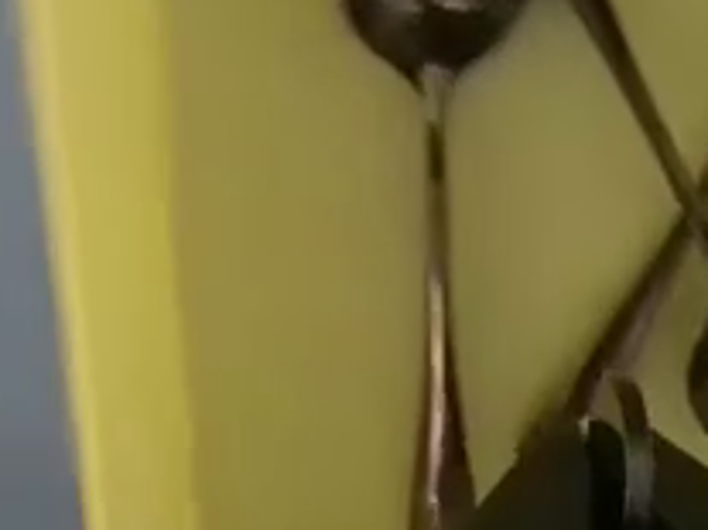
Prompt: Quick one: depth of the point at <552, 182>? In centimetres, please.
Response: 23.8 centimeters

Prompt: So how far is the point at <552, 182> from the point at <1, 425>? In centimetres, please.
Response: 13.3 centimeters

Prompt: depth of the point at <1, 425>
In centimetres, please.
Response: 25.6 centimeters

Prompt: How far is the point at <501, 145> from me, looking through this camera? In centimetres, please.
Response: 23.5 centimeters

Prompt: Compute the depth of the point at <648, 360> in camera coordinates. In centimetres, please.
Response: 25.3 centimeters

Prompt: Would you say the point at <213, 323> lies more than 40 centimeters from where the camera is? True or false?
Response: False

